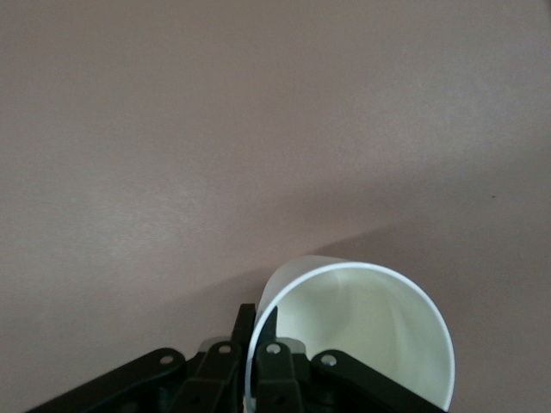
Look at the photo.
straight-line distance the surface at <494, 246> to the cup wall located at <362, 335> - 13 cm.
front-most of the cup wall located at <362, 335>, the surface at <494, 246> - The cup wall located at <362, 335>.
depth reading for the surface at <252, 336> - 13 cm.
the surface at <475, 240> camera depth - 25 cm.
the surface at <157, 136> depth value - 24 cm.
